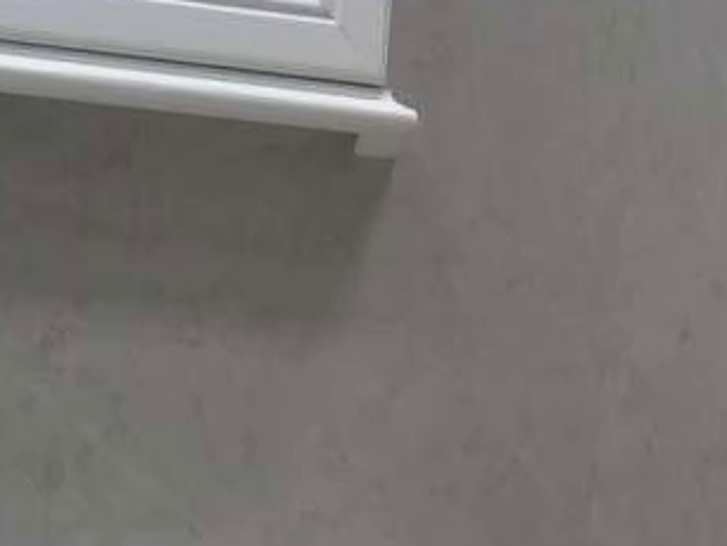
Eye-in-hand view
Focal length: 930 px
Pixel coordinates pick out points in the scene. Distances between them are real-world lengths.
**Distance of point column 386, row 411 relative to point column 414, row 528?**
8.5 centimeters

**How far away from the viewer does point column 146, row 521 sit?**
62.2 centimeters

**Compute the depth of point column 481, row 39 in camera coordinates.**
63.4 centimeters

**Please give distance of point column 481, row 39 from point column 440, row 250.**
14.3 centimeters

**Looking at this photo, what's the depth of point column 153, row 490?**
62.3 centimeters

